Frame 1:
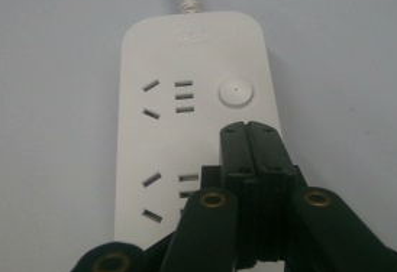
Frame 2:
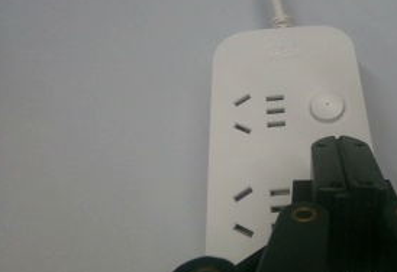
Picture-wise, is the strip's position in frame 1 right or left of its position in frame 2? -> left
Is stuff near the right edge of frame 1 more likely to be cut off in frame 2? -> yes
